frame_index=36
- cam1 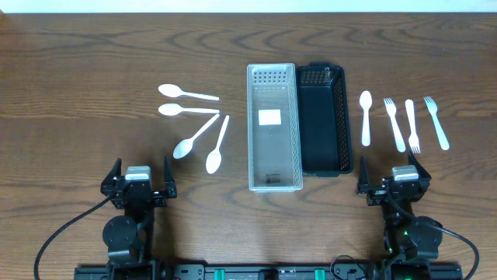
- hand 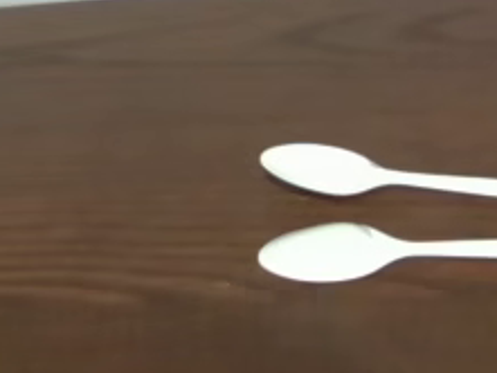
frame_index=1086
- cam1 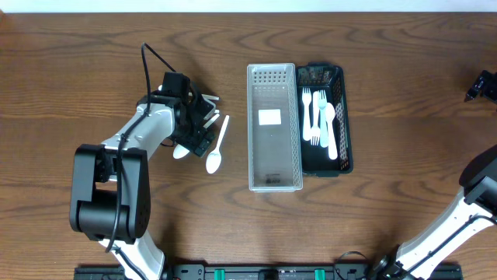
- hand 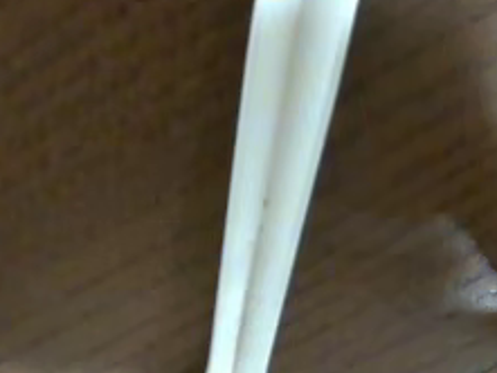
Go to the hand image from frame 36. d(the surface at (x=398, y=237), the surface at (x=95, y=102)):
23.1 cm
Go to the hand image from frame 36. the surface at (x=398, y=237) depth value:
35.2 cm
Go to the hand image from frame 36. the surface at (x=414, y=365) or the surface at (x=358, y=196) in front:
the surface at (x=414, y=365)
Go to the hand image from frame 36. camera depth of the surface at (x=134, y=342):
31.9 cm
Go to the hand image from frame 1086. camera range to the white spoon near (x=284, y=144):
9.1 cm
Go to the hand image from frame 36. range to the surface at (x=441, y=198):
36.8 cm
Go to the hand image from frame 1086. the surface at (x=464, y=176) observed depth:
9.4 cm
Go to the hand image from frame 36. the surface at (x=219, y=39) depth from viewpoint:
53.2 cm
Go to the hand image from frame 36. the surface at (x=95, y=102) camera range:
48.2 cm
